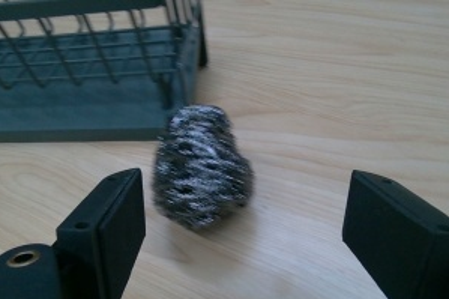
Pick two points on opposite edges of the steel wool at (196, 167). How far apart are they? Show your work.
Physical size ≈ 4.8 cm
Endpoints: (153, 188), (237, 149)
Size in pixels = √((237 − 153)² + (188 − 149)²) = 93 px
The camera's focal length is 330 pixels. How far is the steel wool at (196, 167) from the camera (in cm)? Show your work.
Distance from the camera = focal length × physical size ÷ size in pixels = 330 × 4.8 ÷ 93 = 17.0 cm
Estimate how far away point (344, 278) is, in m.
0.167
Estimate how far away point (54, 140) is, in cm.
25.1
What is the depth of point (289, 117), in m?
0.240
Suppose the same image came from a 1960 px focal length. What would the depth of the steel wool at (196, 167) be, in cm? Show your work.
Distance from the camera = focal length × physical size ÷ size in pixels = 1960 × 4.8 ÷ 93 = 101.2 cm
